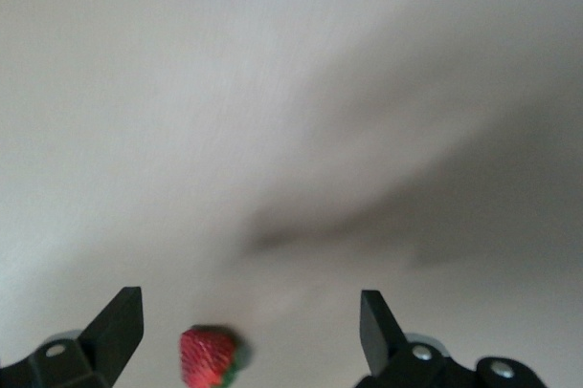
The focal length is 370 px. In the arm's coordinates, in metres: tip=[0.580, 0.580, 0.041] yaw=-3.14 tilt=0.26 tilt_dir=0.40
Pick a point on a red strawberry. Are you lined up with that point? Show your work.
Red strawberry: pixel (207, 349)
Where the gripper would land: (277, 253)
Gap right in the picture ~ -0.042 m
Gap up in the picture ~ -0.063 m
Picture right, in the arm's axes = (cos(yaw), sin(yaw)) = (cos(-3.14), sin(-3.14)) = (-1.000, -0.002)
Picture up, in the arm's axes = (-sin(yaw), cos(yaw)) = (0.002, -1.000)
Move = gap right * picture right + gap up * picture up = -0.042 * (-1.000, -0.002) + (-0.063) * (0.002, -1.000) = (0.042, 0.063) m
Goal = tip + move = (0.580, 0.580) + (0.042, 0.063) = (0.622, 0.643) m
Distance to move = sqrt(0.042**2 + 0.063**2) = 0.076 m
Lined up (within 0.02 m)? 0.076 >= 0.02, so no
